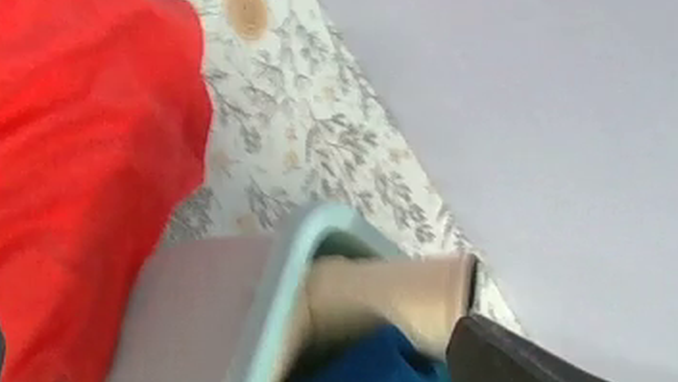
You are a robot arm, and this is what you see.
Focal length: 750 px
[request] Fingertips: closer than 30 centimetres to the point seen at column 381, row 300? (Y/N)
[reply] Y
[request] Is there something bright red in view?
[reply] Yes, on the left.
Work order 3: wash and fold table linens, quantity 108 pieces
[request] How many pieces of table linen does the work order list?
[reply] 108 pieces
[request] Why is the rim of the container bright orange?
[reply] The rim isn't orange; it is a pale mint or aqua colour.
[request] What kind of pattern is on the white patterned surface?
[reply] It has a botanical print of grey leafy sprigs with some tan spots.
